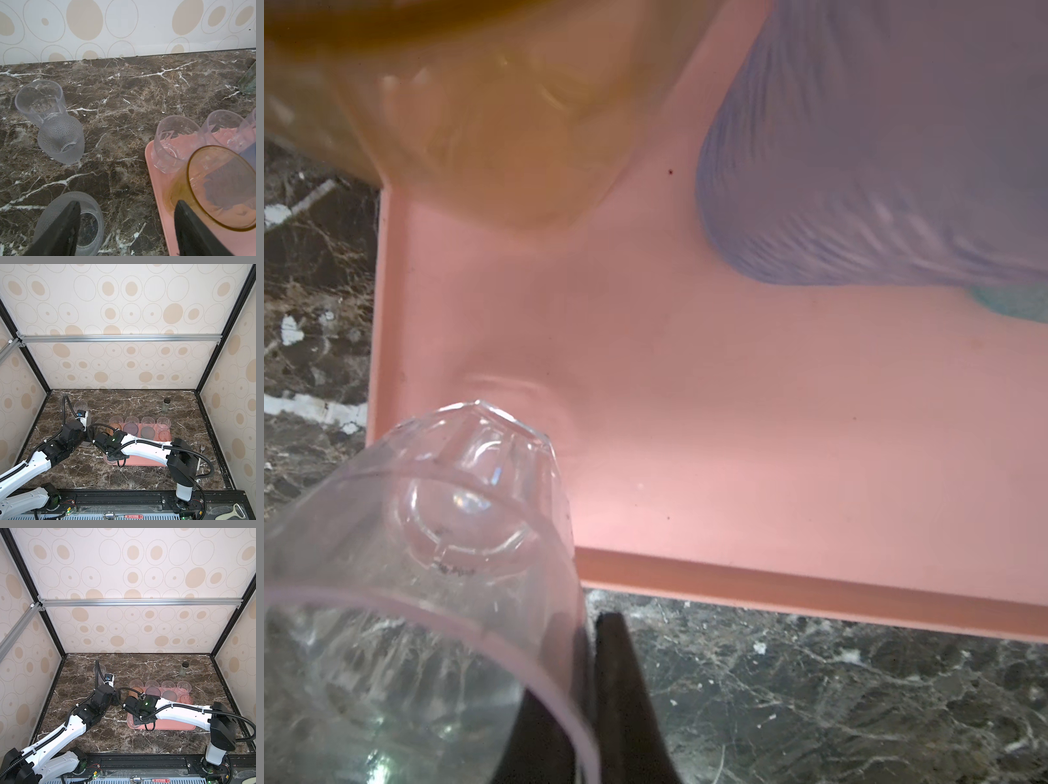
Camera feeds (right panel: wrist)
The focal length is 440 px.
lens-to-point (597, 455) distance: 170 mm
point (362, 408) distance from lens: 154 mm
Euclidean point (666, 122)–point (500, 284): 79 mm
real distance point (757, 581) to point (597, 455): 80 mm
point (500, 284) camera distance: 154 mm
